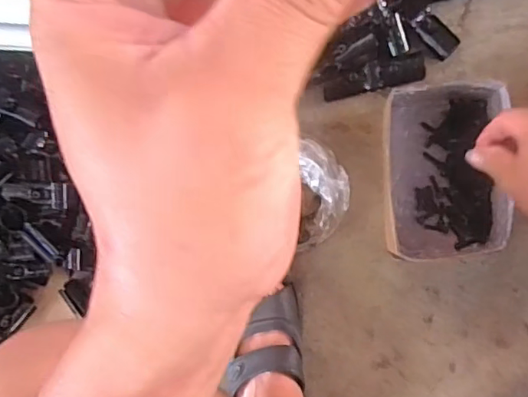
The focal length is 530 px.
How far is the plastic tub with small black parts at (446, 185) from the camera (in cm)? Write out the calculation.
Edge pixels: (448, 84), (448, 258)
True span ~ 20.9 cm
Apparent span = 258 - 84 = 174 px
Distance = focal length * true span / apparent span = 530 * 20.9 / 174 = 63.7 cm
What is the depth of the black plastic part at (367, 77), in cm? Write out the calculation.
Edge pixels: (322, 88), (425, 64)
True span ~ 13.1 cm
Apparent span = sqrt((425 - 322)**2 + (88 - 64)**2) = 106 px
Distance = focal length * true span / apparent span = 530 * 13.1 / 106 = 65.5 cm
